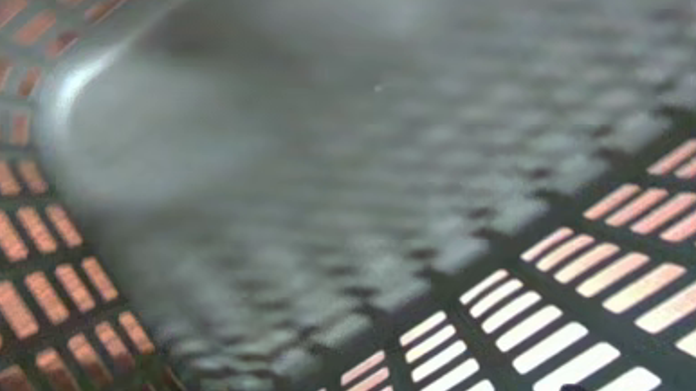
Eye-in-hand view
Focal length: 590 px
Between the point at (523, 301) and the point at (161, 186), the more distant from the lens is the point at (161, 186).
Measured point to point, the point at (622, 78) and the point at (343, 280) are 17.3 cm apart.
Measured from the camera, the point at (532, 200) is 30.9 cm away.
